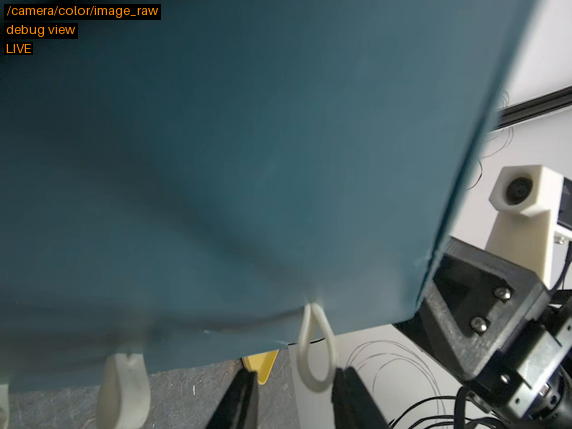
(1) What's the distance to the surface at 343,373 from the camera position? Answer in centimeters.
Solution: 8.2 cm
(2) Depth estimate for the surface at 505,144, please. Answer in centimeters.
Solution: 70.3 cm
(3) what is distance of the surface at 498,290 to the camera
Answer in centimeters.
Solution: 16.2 cm
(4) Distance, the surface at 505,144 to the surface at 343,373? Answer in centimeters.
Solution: 82.7 cm
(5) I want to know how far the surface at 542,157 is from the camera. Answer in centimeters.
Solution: 66.9 cm
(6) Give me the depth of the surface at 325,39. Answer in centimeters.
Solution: 3.6 cm
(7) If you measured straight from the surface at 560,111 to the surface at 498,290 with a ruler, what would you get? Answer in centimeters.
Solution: 79.7 cm
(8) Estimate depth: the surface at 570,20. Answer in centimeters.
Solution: 52.8 cm
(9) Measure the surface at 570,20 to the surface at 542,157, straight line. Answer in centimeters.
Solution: 26.0 cm
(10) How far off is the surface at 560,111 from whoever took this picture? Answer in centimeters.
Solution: 69.1 cm
